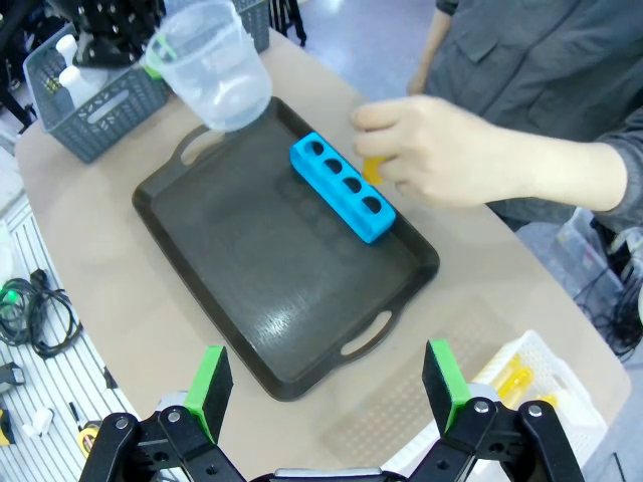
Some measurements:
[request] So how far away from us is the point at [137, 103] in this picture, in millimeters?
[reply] 541 mm
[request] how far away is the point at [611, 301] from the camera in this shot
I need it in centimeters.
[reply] 132.6 cm
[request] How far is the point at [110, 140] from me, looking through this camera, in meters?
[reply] 0.556 m
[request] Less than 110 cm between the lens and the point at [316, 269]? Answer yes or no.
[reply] yes
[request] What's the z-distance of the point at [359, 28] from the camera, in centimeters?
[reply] 190.3 cm
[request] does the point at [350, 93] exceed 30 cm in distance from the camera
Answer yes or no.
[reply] yes
